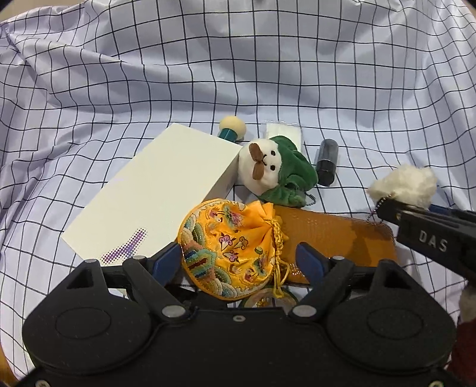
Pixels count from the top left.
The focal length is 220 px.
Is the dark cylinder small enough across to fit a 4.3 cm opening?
Yes
